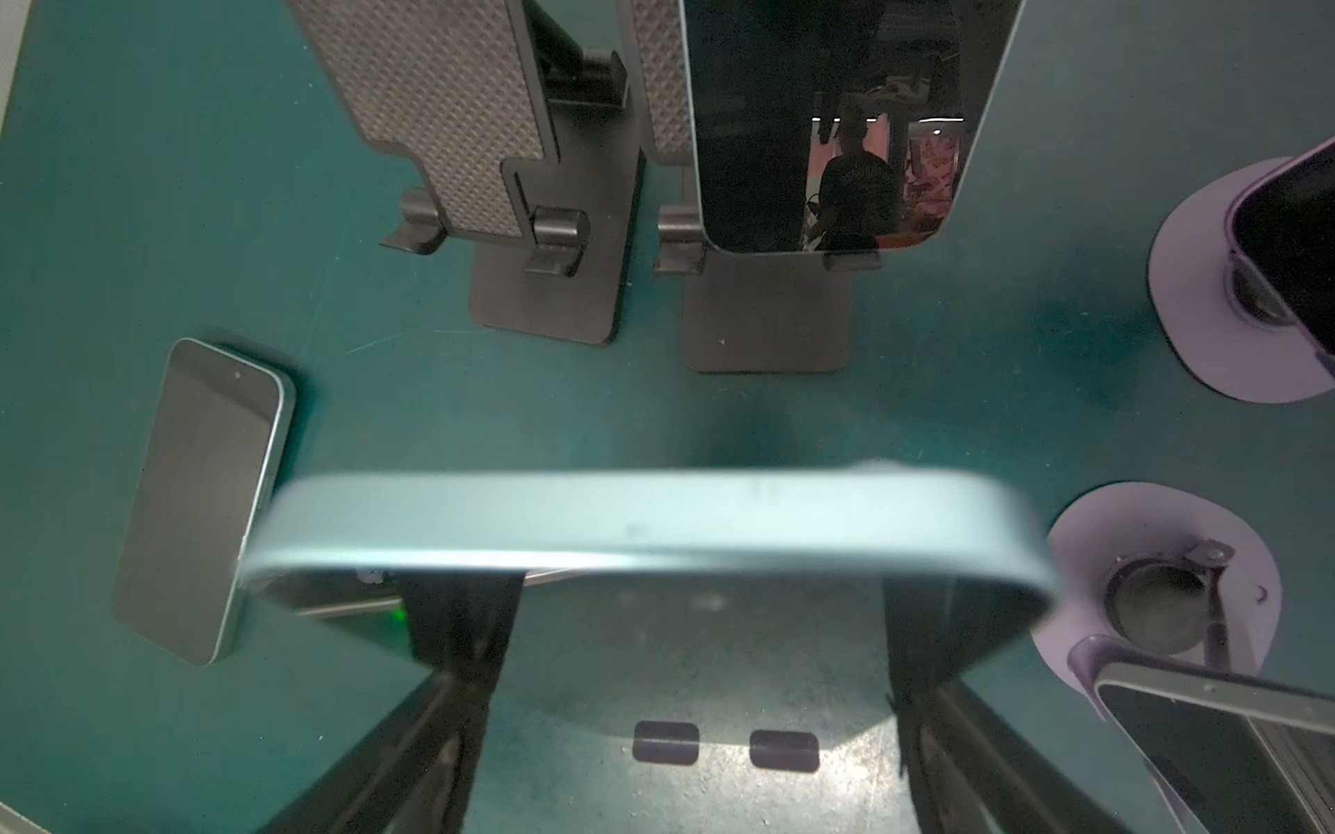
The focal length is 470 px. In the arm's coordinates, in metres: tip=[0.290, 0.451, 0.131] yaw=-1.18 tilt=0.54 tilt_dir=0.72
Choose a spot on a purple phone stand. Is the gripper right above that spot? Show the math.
Purple phone stand: at (1244, 352)
Going straight down, the gripper lands at: (734, 536)
Gap right in the image: about 0.193 m
Gap up in the image: about 0.072 m
Image right, in the arm's axes = (cos(yaw), sin(yaw)) = (cos(-1.18), sin(-1.18)) = (0.381, -0.925)
Image up, in the arm's axes = (-sin(yaw), cos(yaw)) = (0.925, 0.381)
Move = gap right * image right + gap up * image up = 0.193 * (0.381, -0.925) + 0.072 * (0.925, 0.381) = (0.140, -0.151) m
New position = tip + move = (0.290, 0.451) + (0.140, -0.151) = (0.430, 0.300) m
Distance to move = sqrt(0.140^2 + (-0.151)^2) = 0.206 m
Lined up (within 0.02 m)? 0.206 >= 0.02, so no
